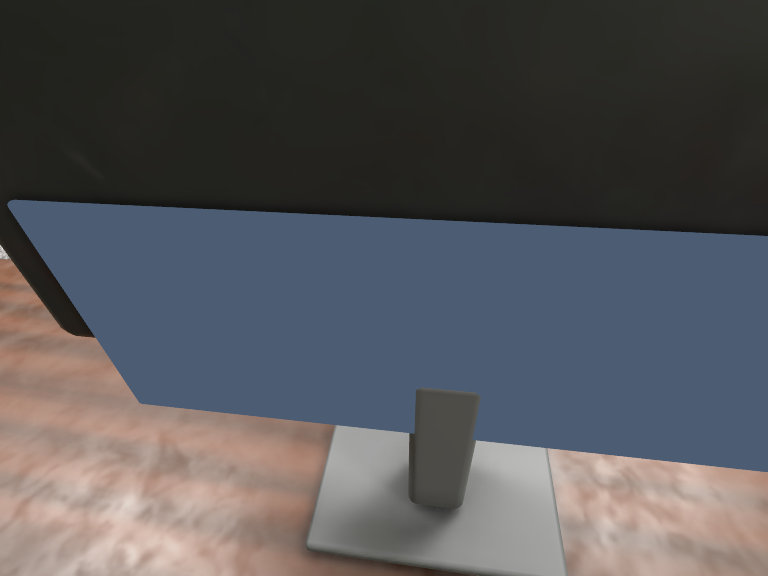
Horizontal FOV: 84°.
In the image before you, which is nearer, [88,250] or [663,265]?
[663,265]

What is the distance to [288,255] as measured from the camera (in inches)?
8.66

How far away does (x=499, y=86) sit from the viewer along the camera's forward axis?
161 millimetres

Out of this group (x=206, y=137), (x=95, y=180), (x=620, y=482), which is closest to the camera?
(x=206, y=137)

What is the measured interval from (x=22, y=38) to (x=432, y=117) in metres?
0.170

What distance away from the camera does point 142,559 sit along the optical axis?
372mm

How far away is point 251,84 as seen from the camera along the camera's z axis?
17.3 cm

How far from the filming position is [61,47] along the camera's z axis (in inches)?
6.86

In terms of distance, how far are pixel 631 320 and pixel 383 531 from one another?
28.1 cm

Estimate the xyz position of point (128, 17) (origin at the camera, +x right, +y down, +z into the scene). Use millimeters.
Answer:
(-98, -103, 164)

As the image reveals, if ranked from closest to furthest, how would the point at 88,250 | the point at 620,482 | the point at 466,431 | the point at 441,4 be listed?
the point at 441,4 → the point at 88,250 → the point at 466,431 → the point at 620,482

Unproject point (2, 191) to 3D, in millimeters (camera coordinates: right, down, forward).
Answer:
(-202, -51, 227)

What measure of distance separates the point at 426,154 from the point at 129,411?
18.81 inches

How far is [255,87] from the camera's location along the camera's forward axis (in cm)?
17.4

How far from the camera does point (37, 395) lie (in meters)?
0.509

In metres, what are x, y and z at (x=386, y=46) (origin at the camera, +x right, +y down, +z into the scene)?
(0.001, -0.089, 0.158)

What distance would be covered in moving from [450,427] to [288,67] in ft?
0.790

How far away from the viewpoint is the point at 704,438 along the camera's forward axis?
27.0 centimetres

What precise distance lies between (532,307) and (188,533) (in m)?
0.371

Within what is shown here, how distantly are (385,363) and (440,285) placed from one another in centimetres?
7.2

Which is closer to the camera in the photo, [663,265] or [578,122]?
[578,122]

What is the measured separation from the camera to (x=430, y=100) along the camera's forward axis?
0.168m

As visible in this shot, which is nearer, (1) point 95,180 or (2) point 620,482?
(1) point 95,180
